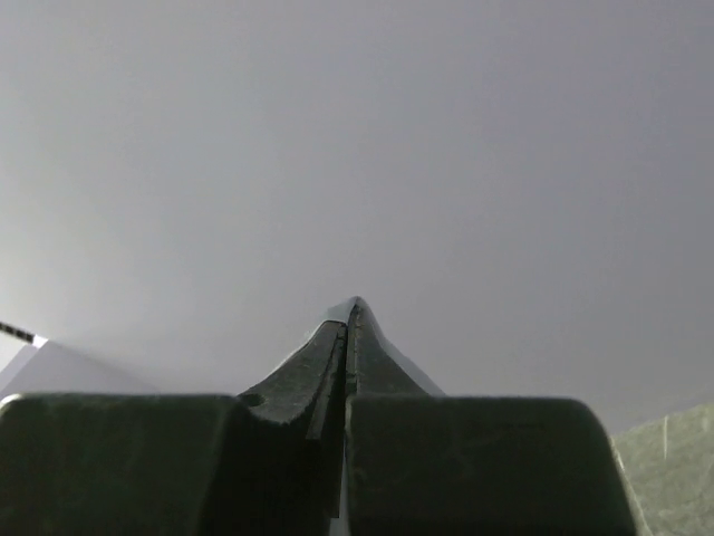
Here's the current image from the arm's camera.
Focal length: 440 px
depth check: the spot at column 184, row 348 beyond the spot at column 275, row 401? (yes/no) Answer: yes
depth check: the spot at column 275, row 329 beyond the spot at column 600, row 189? (yes/no) Answer: yes
depth check: the spot at column 476, row 335 beyond the spot at column 634, row 256? (yes/no) Answer: yes
I want to know how far the spot at column 634, row 256 is from the spot at column 184, row 348. Answer: Roughly 671 millimeters in a straight line.
More than 340 millimeters between the camera and the spot at column 208, row 245? (yes/no) Answer: yes
